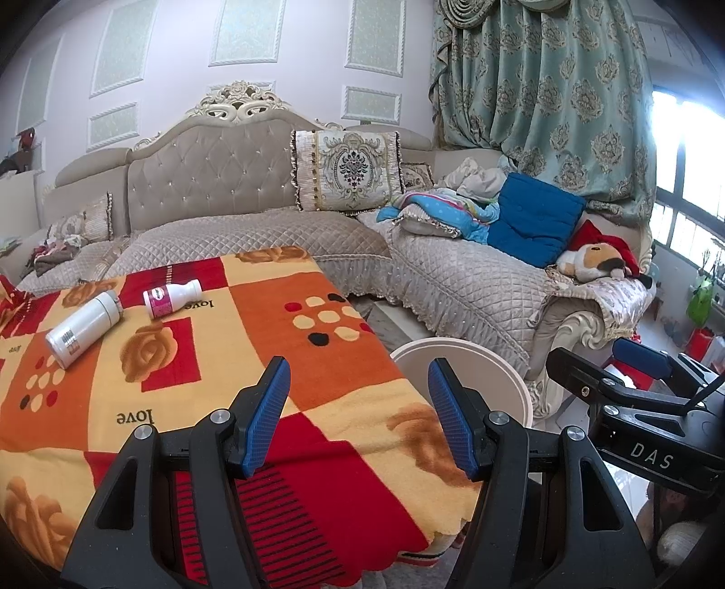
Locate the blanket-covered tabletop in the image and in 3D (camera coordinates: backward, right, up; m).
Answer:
(254, 317), at (-0.414, -0.163, -0.033)

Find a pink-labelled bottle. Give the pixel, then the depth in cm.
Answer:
(171,299), 38.7 cm

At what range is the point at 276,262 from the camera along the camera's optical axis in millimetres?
603

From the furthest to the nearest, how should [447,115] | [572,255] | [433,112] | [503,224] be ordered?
[433,112] → [447,115] → [503,224] → [572,255]

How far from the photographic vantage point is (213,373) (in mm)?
302

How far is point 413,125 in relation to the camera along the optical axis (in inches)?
76.49

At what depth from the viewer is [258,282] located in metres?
0.513

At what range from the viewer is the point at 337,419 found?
26.3cm

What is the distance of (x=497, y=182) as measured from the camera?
1210 millimetres

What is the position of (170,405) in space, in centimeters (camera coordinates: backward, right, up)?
(-24.7, -21.4, -12.4)

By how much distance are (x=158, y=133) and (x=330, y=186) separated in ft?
4.092

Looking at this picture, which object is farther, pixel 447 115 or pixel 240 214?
pixel 447 115

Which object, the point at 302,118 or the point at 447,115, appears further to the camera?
the point at 447,115

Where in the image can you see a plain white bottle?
(84, 328)

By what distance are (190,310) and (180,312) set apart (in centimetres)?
2.1

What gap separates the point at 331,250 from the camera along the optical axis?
1.227 m

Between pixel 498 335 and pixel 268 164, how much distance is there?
1462 mm

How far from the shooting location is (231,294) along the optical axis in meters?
0.471

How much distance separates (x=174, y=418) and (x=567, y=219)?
4.338ft

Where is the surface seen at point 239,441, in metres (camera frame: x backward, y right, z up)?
(-0.069, -0.035, -0.043)
